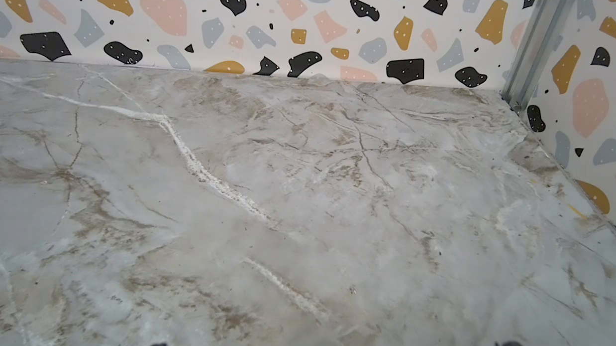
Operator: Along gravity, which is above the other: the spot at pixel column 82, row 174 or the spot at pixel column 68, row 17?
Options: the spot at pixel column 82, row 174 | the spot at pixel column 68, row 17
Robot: the spot at pixel column 68, row 17
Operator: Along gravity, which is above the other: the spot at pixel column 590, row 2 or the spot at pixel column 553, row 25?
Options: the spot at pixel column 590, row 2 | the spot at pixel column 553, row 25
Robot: the spot at pixel column 590, row 2
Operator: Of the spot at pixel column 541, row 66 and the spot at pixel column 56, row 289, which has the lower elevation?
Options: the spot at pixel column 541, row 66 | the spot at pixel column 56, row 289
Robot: the spot at pixel column 56, row 289
